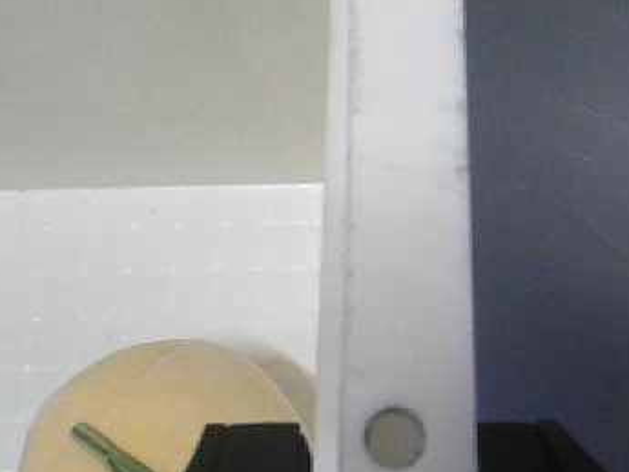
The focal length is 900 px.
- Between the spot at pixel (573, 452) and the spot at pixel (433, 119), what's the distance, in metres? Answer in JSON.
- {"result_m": 0.039}
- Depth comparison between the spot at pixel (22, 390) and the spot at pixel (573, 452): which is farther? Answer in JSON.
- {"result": "spot at pixel (22, 390)"}
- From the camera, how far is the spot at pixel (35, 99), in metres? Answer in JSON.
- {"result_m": 0.299}
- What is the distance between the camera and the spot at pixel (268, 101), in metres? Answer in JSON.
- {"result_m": 0.287}
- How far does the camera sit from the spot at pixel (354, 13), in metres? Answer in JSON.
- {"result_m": 0.099}
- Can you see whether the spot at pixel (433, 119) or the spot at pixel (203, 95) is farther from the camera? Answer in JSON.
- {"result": "spot at pixel (203, 95)"}
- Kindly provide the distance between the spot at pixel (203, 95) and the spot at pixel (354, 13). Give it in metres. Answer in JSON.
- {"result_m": 0.193}
